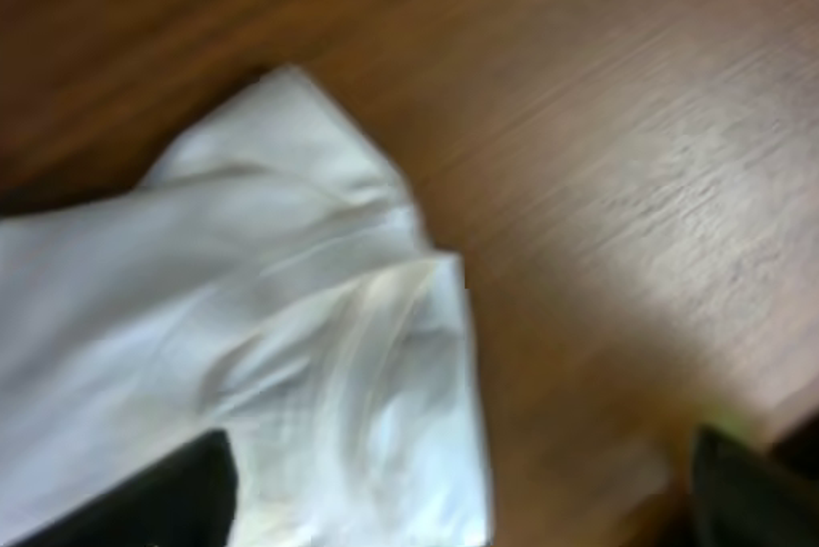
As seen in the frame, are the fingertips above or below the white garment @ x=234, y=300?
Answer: Below.
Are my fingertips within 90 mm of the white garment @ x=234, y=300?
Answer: No.
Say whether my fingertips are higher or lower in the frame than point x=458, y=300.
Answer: Lower.
